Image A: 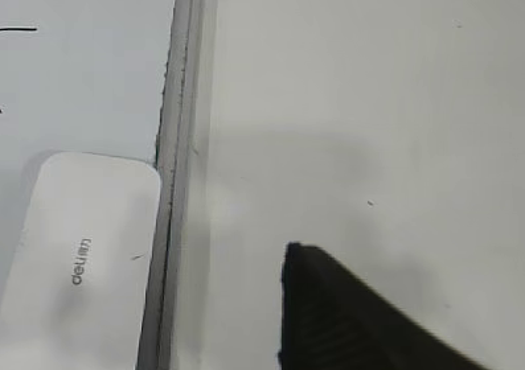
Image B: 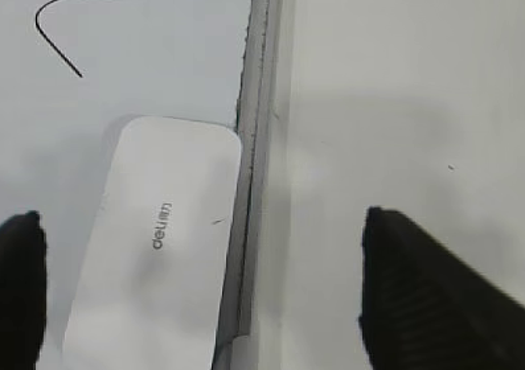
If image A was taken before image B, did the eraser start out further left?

yes

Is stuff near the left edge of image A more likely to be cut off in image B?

no

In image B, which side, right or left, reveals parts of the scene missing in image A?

left

